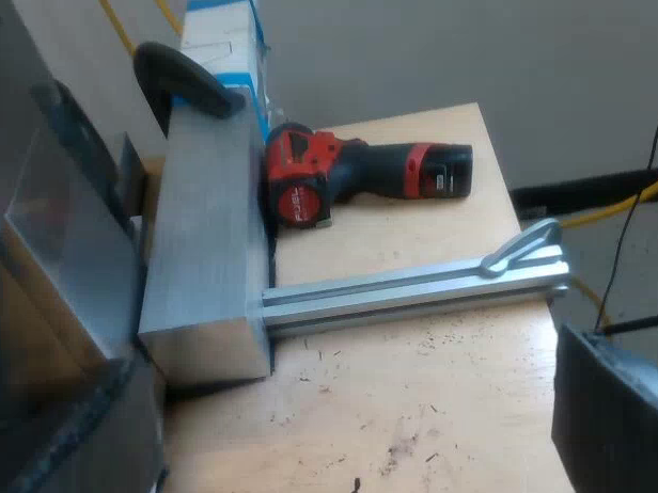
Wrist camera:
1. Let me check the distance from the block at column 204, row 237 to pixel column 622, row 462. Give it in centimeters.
About 44.5cm, straight-line.
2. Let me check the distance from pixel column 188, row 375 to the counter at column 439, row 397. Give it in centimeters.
About 18.8cm, straight-line.
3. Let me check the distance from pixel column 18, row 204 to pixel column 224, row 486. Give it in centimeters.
About 23.5cm, straight-line.
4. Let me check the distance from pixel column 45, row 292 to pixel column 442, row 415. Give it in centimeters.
About 27.3cm, straight-line.
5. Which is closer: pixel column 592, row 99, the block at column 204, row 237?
The block at column 204, row 237 sits closer.
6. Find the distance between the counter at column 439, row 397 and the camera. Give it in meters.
Its depth is about 0.472m.
